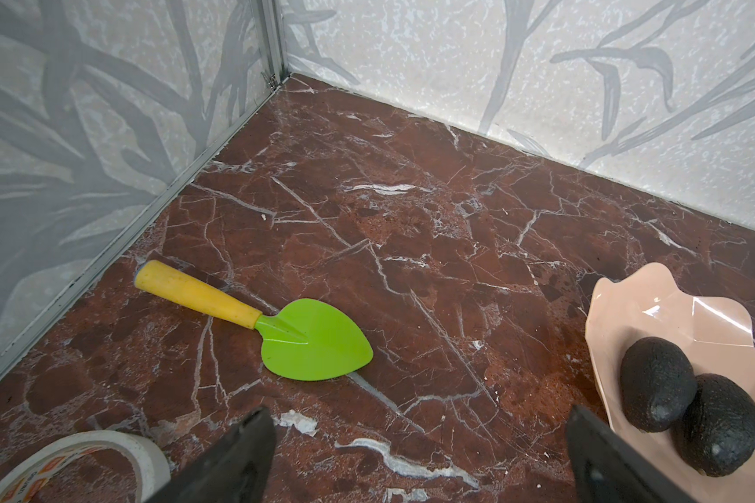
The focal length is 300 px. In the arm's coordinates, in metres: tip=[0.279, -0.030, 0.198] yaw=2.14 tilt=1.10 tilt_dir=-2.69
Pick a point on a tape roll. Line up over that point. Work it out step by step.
Tape roll: pixel (132, 450)
Going straight down, the gripper lands at: (365, 461)
Error right in the image ~ -0.160 m
Error up in the image ~ 0.005 m
Image right, in the arm's axes = (cos(yaw), sin(yaw)) = (cos(2.14), sin(2.14)) = (-0.539, 0.842)
Image up, in the arm's axes = (-sin(yaw), cos(yaw)) = (-0.842, -0.539)
Move = error right * image right + error up * image up = -0.160 * (-0.539, 0.842) + 0.005 * (-0.842, -0.539) = (0.082, -0.137) m
Goal = tip + move = (0.279, -0.030) + (0.082, -0.137) = (0.361, -0.167) m
Length of the move = sqrt(0.082**2 + (-0.137)**2) = 0.160 m
Lined up before the move (within 0.02 m)? 0.160 >= 0.02, so no
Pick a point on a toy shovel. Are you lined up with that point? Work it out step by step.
Toy shovel: pixel (316, 346)
Going straight down, the gripper lands at: (365, 461)
Error right in the image ~ -0.053 m
Error up in the image ~ 0.085 m
Image right, in the arm's axes = (cos(yaw), sin(yaw)) = (cos(2.14), sin(2.14)) = (-0.539, 0.842)
Image up, in the arm's axes = (-sin(yaw), cos(yaw)) = (-0.842, -0.539)
Move = error right * image right + error up * image up = -0.053 * (-0.539, 0.842) + 0.085 * (-0.842, -0.539) = (-0.043, -0.090) m
Goal = tip + move = (0.279, -0.030) + (-0.043, -0.090) = (0.236, -0.120) m
Length of the move = sqrt((-0.043)**2 + (-0.090)**2) = 0.100 m
Lined up (within 0.02 m)? 0.100 >= 0.02, so no
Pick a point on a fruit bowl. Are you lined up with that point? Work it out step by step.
Fruit bowl: pixel (715, 328)
Going straight down, the gripper lands at: (365, 461)
Error right in the image ~ 0.387 m
Error up in the image ~ 0.118 m
Image right, in the arm's axes = (cos(yaw), sin(yaw)) = (cos(2.14), sin(2.14)) = (-0.539, 0.842)
Image up, in the arm's axes = (-sin(yaw), cos(yaw)) = (-0.842, -0.539)
Move = error right * image right + error up * image up = 0.387 * (-0.539, 0.842) + 0.118 * (-0.842, -0.539) = (-0.308, 0.262) m
Goal = tip + move = (0.279, -0.030) + (-0.308, 0.262) = (-0.029, 0.232) m
Length of the move = sqrt((-0.308)**2 + 0.262**2) = 0.404 m
Lined up (within 0.02 m)? 0.404 >= 0.02, so no
